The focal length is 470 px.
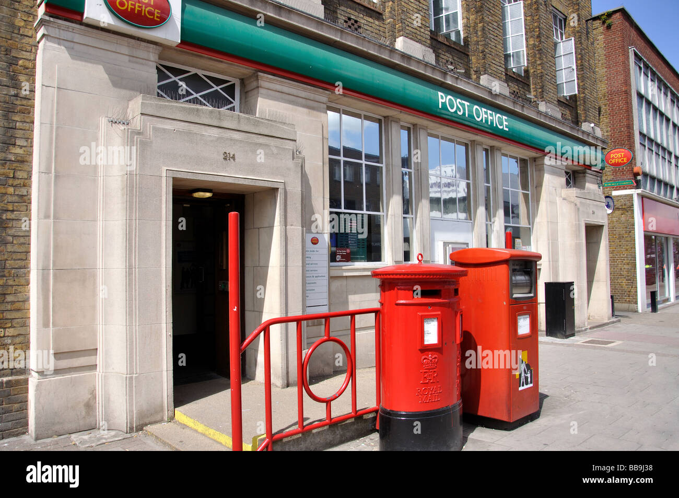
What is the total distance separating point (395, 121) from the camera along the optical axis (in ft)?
29.5

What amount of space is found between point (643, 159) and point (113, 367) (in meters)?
21.1

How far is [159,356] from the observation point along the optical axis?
16.5 ft

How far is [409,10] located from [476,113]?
2595mm

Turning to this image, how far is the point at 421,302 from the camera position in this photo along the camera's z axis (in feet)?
14.1

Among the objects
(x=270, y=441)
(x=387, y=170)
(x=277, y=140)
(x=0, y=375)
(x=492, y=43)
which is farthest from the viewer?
(x=492, y=43)

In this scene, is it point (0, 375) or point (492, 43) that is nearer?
point (0, 375)

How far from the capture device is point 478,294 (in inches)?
206

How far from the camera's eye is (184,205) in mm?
8391

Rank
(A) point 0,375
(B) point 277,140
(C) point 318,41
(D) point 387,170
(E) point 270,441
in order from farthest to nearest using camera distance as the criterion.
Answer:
(D) point 387,170, (C) point 318,41, (B) point 277,140, (A) point 0,375, (E) point 270,441

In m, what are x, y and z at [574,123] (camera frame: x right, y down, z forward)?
(7.70, -4.12, 15.38)

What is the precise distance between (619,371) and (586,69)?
39.2 ft

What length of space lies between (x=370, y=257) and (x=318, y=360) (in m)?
2.33

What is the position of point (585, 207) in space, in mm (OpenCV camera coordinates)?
(7082, -1187, 13516)

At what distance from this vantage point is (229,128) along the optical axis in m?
5.66

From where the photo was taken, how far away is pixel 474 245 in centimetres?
1085

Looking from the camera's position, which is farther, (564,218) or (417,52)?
(564,218)

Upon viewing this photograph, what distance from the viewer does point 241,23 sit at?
638 centimetres

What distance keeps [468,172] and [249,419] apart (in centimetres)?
826

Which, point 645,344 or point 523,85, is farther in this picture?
point 523,85

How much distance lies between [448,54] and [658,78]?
16126mm

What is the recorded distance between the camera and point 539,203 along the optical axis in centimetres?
1317
